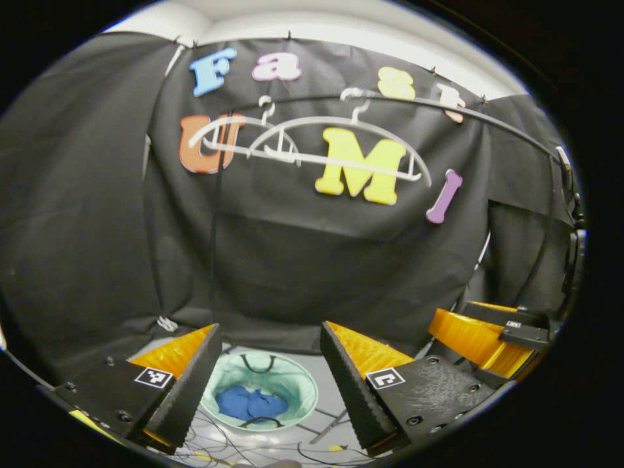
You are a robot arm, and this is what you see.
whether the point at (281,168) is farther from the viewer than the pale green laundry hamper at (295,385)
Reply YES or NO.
YES

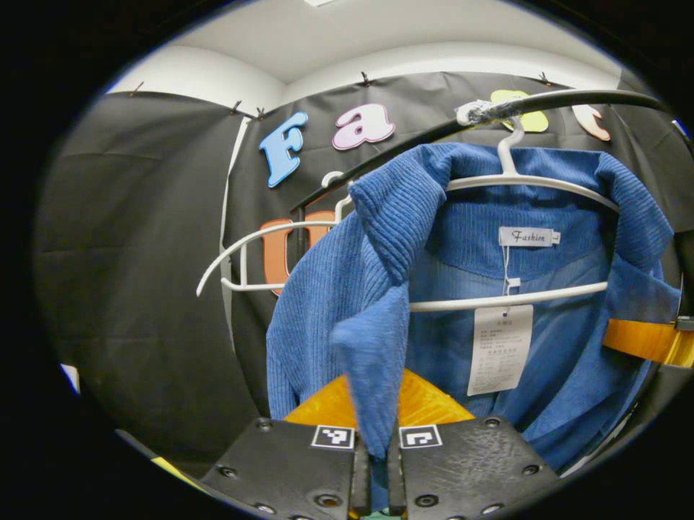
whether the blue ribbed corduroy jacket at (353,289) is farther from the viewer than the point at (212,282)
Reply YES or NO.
NO

